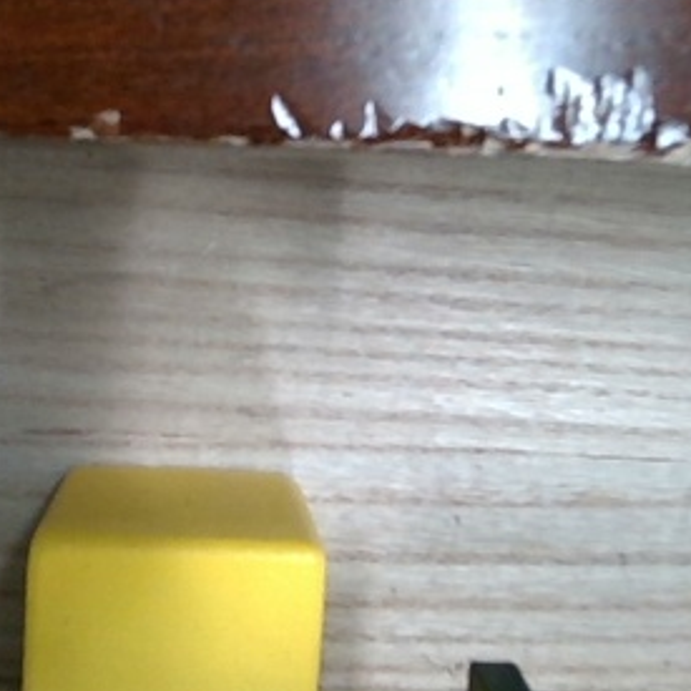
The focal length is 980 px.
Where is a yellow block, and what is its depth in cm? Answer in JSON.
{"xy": [174, 579], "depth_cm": 16.3}
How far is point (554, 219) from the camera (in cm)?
20.8
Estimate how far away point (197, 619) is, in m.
0.164
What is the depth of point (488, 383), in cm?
21.1
